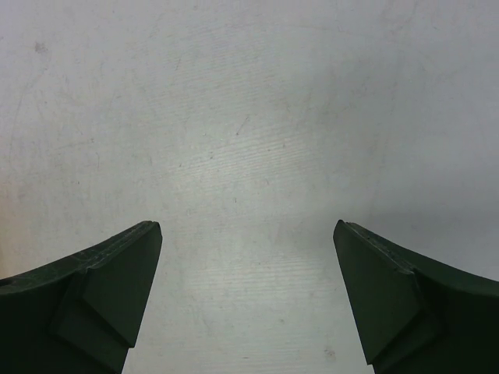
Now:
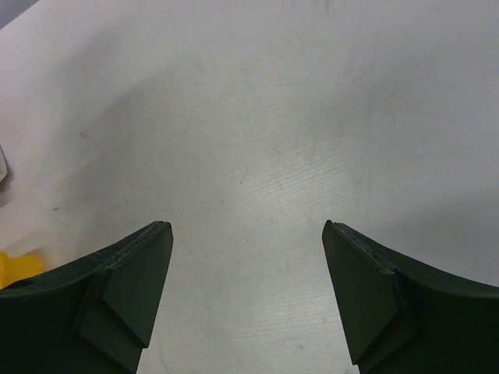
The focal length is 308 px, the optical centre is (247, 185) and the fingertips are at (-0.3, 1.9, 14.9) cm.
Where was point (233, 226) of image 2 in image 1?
[222, 182]
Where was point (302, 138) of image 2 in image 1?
[317, 92]
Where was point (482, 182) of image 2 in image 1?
out of view
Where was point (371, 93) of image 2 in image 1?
[403, 52]
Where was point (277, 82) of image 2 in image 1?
[297, 22]
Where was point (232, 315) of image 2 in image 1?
[208, 281]
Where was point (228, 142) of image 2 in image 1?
[229, 84]
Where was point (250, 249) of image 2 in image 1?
[238, 210]
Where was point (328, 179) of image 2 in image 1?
[339, 143]
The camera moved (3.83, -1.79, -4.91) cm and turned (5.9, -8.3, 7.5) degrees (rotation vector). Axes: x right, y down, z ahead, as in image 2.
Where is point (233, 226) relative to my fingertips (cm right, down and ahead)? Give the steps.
Same point in image 1: (222, 182)
Lens distortion: small
Corrected for the turn = (222, 182) rotated by (-5.9, 8.3, -7.5) degrees = (269, 214)
Parallax in x = 269 − 233 = 36 px
Pixels from centre = 269 − 247 = 22 px
Depth = (focal length × move right − pixels from centre × move ahead) ÷ parallax = (308 × 3.83 − 22 × (-4.91)) ÷ 36 = (1179.64 − (-108.02)) ÷ 36 = 1287.66 ÷ 36 = 35.8 cm
Right of the camera = (x − centre x) × depth ÷ focal length = (233 − 247) × 35.8 ÷ 308 = -1.6 cm
Down from the camera = (y − centre y) × depth ÷ focal length = (226 − 185) × 35.8 ÷ 308 = 4.8 cm
From the fingertips = (right, down, depth) − fingertips = (-1.6, 4.8, 35.8) − (-0.3, 1.9, 14.9) = (-1.3, 2.9, 20.9) cm
Between the fingers? no
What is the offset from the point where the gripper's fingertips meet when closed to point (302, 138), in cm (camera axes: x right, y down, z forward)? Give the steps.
Same point in image 1: (317, 92)
Lens distortion: small
Corrected for the turn = (317, 92) rotated by (-5.9, 8.3, -7.5) degrees = (352, 111)
Parallax in x = 352 − 302 = 50 px
Pixels from centre = 352 − 247 = 105 px
Depth = (focal length × move right − pixels from centre × move ahead) ÷ parallax = (308 × 3.83 − 105 × (-4.91)) ÷ 50 = (1179.64 − (-515.55)) ÷ 50 = 1695.19 ÷ 50 = 33.9 cm
Right of the camera = (x − centre x) × depth ÷ focal length = (302 − 247) × 33.9 ÷ 308 = 6.1 cm
Down from the camera = (y − centre y) × depth ÷ focal length = (138 − 185) × 33.9 ÷ 308 = -5.2 cm
From the fingertips = (right, down, depth) − fingertips = (6.1, -5.2, 33.9) − (-0.3, 1.9, 14.9) = (6.4, -7.1, 19.0) cm
Between the fingers? no
